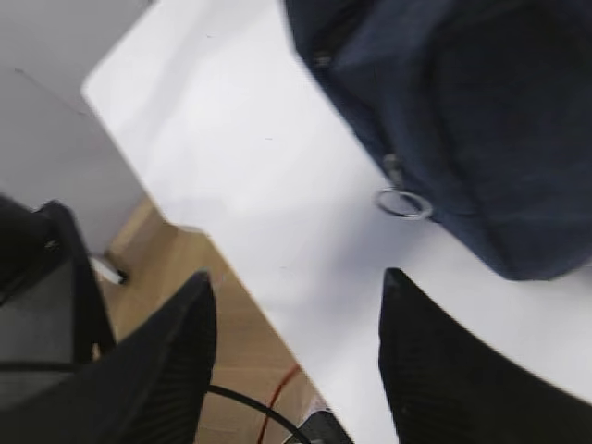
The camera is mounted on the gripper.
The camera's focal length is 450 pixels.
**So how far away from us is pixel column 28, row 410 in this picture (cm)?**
6.3 centimeters.

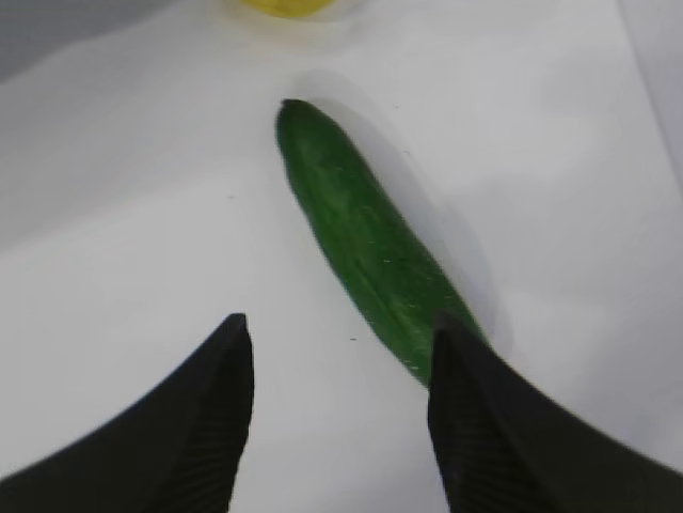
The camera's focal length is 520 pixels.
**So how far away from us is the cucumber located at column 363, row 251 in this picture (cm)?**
21.9 centimeters.

